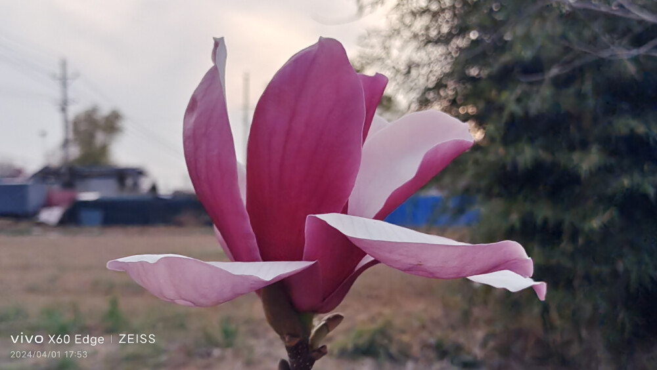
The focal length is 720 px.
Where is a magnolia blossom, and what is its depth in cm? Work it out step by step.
Pixel: (317, 192)
Edge pixels: (110, 261), (524, 251)
Size in pixels = sqrt((524 - 110)^2 + (261 - 251)^2) = 414 px
Real size ≈ 14.6 cm
Distance = focal length * real size / size in pixels = 720 * 14.6 / 414 = 25.4 cm
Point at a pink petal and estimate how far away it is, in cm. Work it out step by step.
Pixel: (429, 250)
Edge pixels: (315, 215), (531, 270)
Size in pixels = sqrt((531 - 315)^2 + (270 - 215)^2) = 223 px
Real size ≈ 7.0 cm
Distance = focal length * real size / size in pixels = 720 * 7.0 / 223 = 22.6 cm
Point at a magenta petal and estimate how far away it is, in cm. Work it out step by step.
Pixel: (216, 161)
Edge pixels: (216, 41), (236, 259)
Size in pixels = sqrt((236 - 216)^2 + (259 - 41)^2) = 219 px
Real size ≈ 7.7 cm
Distance = focal length * real size / size in pixels = 720 * 7.7 / 219 = 25.3 cm
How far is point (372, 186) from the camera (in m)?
0.288
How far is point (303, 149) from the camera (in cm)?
25.4
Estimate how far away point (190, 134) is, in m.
0.256
